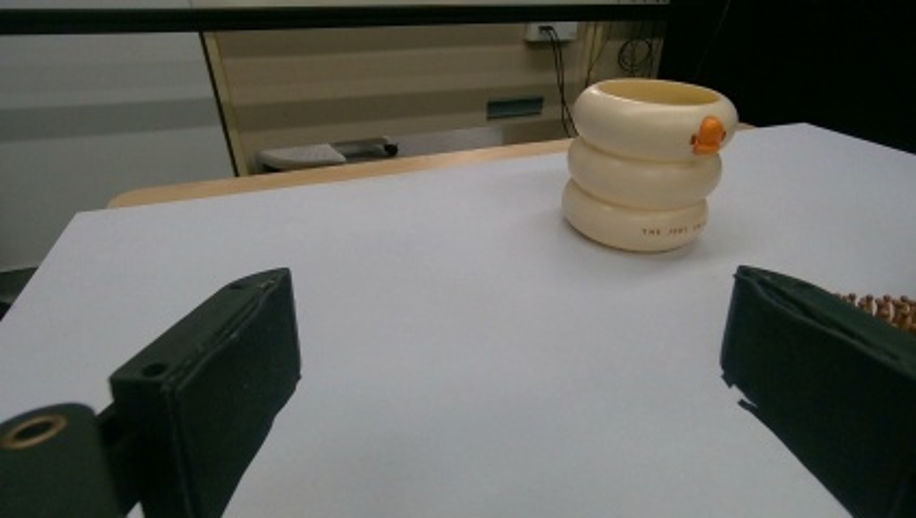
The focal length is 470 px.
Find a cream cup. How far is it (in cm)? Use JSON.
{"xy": [651, 119], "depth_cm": 27.4}
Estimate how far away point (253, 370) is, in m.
0.076
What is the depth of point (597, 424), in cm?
20.1
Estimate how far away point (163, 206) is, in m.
0.377
